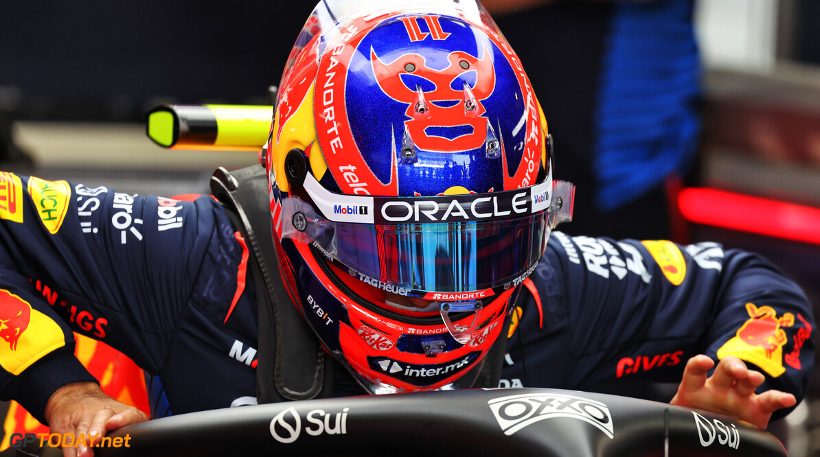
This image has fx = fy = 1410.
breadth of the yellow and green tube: 0.05 m.
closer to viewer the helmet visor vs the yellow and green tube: The helmet visor.
